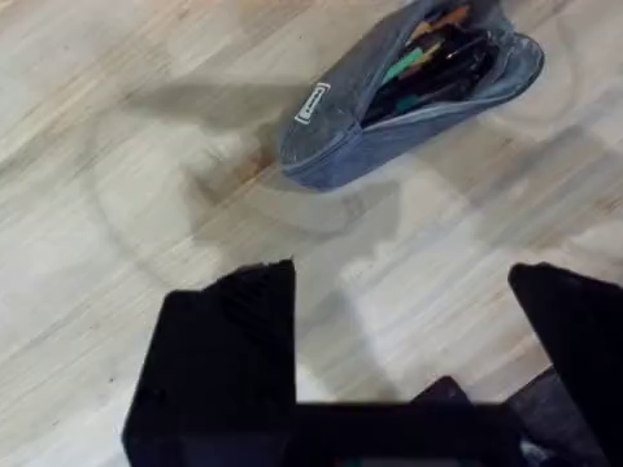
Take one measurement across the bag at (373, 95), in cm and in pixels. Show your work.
True size ≈ 22.6 cm
Opposite edges: (277, 145), (510, 26)
Size in the image = √((510 - 277)² + (145 - 26)²) = 262 px
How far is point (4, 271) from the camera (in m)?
0.419
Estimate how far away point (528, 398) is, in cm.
51.7
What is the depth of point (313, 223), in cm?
45.3
